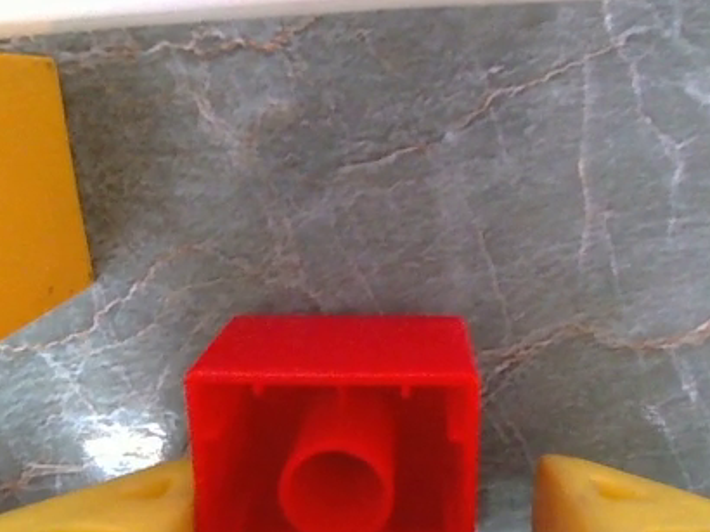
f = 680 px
Query: Give me the depth of the spot at pixel (432, 456). Reply in plain English.
Result: Around 82 mm.
Query: What is the distance between the camera and the spot at pixel (523, 214)? Reply in plain English.
Result: Estimated at 90 mm.
Query: Please tell me the depth of the spot at pixel (361, 160) as seen from the camera. Reply in plain English.
Result: It's about 90 mm away.
Query: Camera distance of the spot at pixel (404, 99)? Reply in plain English.
Result: About 88 mm from the camera.
